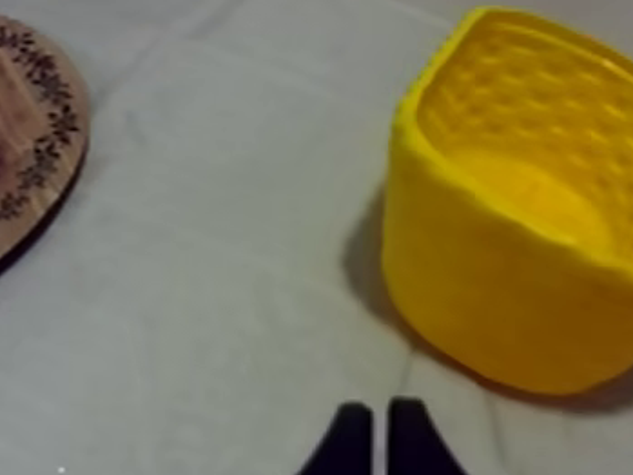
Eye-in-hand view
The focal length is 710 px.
* **the spot at (463, 138) behind the spot at (6, 397) (depth):** 17.9 centimetres
* **distance from camera to the spot at (151, 314):** 32.2 centimetres
* **distance between the spot at (6, 397) and the spot at (314, 124):** 26.2 centimetres
* **point-to-point distance the spot at (463, 138)–the spot at (151, 314):** 23.8 centimetres
* **distance between the spot at (307, 301) and the spot at (419, 42):** 30.5 centimetres
